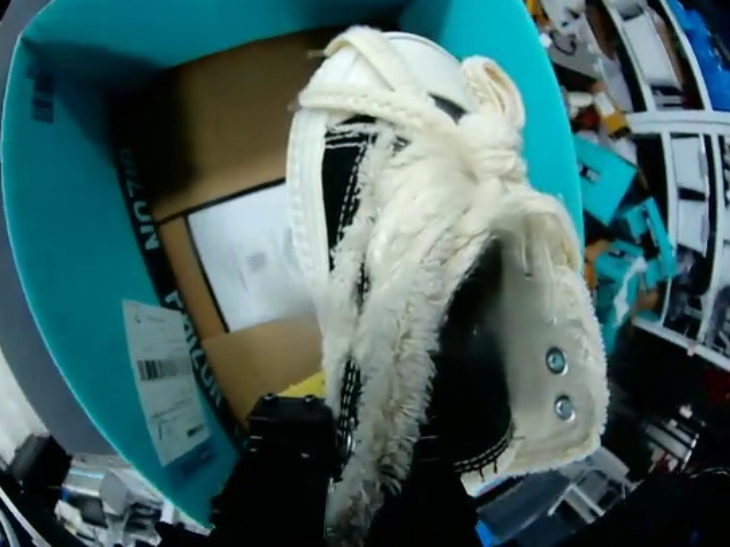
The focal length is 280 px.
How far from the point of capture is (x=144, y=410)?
0.395 feet

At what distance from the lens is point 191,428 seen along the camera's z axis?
166 millimetres

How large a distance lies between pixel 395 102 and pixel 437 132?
0.052ft

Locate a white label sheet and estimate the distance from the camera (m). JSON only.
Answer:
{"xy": [253, 264], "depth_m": 0.229}

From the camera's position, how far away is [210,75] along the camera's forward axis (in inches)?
6.91

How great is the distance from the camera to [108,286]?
0.391 feet

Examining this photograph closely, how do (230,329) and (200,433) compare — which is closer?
(200,433)

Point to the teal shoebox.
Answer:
(78, 190)

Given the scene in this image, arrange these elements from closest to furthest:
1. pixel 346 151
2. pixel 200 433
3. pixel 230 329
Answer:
pixel 346 151 < pixel 200 433 < pixel 230 329

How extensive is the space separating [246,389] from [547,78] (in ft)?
1.134

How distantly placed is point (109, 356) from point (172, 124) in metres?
0.191

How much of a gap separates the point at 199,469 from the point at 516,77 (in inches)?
13.35

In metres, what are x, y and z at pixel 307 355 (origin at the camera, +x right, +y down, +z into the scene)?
(-0.055, 0.079, 0.263)

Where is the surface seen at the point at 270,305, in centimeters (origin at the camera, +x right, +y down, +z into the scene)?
(-8.3, 2.9, 24.2)

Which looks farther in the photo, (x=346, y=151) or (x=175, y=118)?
(x=175, y=118)

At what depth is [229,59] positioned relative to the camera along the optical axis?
17.6cm

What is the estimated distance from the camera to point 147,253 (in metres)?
0.174

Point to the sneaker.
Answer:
(440,245)

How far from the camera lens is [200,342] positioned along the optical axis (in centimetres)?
23.1

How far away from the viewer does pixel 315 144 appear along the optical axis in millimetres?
81
